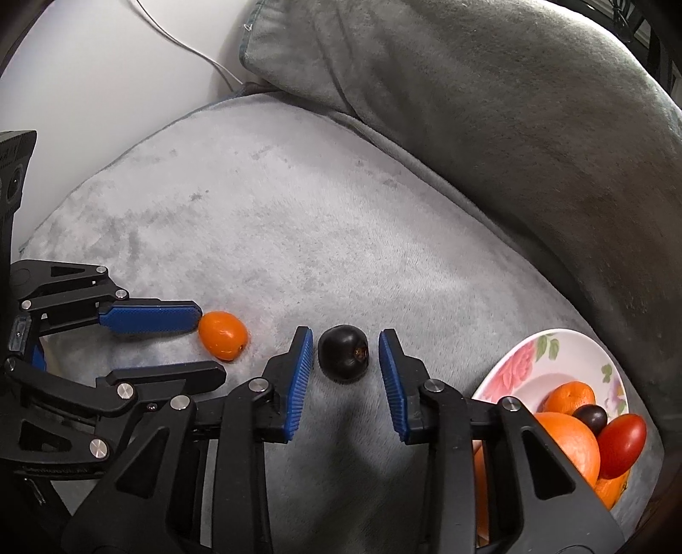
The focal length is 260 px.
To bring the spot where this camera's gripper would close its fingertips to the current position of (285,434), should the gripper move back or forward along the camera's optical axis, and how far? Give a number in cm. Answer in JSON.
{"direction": "back", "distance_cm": 6.6}

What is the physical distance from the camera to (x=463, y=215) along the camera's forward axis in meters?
0.20

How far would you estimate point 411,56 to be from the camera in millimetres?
153

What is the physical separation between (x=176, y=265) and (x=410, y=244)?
163 mm

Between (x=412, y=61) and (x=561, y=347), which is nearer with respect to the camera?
(x=561, y=347)

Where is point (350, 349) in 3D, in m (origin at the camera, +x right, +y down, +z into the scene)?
(0.004, 0.037, 0.116)

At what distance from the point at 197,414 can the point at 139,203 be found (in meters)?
0.21

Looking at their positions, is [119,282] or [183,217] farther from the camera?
[183,217]

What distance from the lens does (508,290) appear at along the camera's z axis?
0.531 ft

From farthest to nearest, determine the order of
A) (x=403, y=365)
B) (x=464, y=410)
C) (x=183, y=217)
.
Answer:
(x=183, y=217) → (x=403, y=365) → (x=464, y=410)

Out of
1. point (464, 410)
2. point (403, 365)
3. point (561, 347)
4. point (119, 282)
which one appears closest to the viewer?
point (464, 410)

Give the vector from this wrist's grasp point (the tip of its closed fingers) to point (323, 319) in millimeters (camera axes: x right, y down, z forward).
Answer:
(-12, -8, 15)

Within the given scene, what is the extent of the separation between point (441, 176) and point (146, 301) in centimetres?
24.9

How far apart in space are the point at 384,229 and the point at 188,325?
0.14m

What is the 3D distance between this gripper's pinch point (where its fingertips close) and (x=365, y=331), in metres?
0.02

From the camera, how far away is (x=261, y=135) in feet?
0.79

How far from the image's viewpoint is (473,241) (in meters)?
0.18

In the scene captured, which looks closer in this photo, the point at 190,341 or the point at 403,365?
the point at 403,365

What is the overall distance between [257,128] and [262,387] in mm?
269

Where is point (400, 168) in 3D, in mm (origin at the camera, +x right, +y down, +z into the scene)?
(53, -91, 224)

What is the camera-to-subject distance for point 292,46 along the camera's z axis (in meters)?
0.23

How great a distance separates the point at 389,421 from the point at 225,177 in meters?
0.22

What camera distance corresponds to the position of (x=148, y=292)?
0.460 ft

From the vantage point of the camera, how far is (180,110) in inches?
10.56

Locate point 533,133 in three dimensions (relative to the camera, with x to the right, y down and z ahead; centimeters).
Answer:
(12.8, -9.1, 12.3)

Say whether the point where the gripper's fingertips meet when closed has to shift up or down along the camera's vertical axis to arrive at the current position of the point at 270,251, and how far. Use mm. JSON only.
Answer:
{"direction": "up", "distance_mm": 48}

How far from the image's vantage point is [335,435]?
11.1 centimetres
